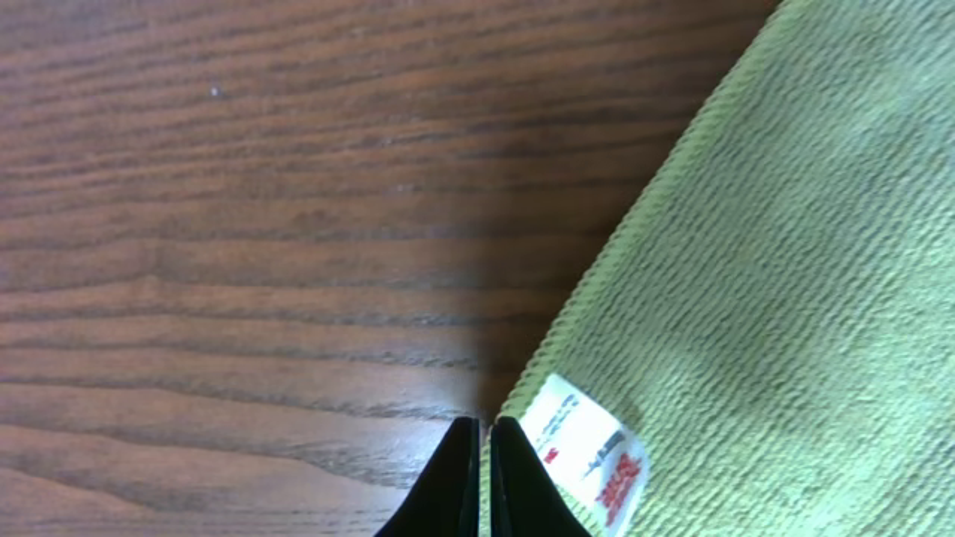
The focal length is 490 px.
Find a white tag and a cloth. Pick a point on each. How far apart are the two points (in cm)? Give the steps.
White tag: pixel (588, 448), depth ≈ 11.4 cm
Cloth: pixel (754, 328), depth ≈ 10.7 cm
Offset across the image ≈ 4.6 cm
Depth offset = 11.4 - 10.7 = 0.7 cm
Total distance = sqrt(offset across the image^2 + depth offset^2) = sqrt(4.6^2 + 0.7^2) = 4.7 cm
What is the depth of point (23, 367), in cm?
15.2
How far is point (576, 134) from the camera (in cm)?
11.7
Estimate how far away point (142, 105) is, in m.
0.139
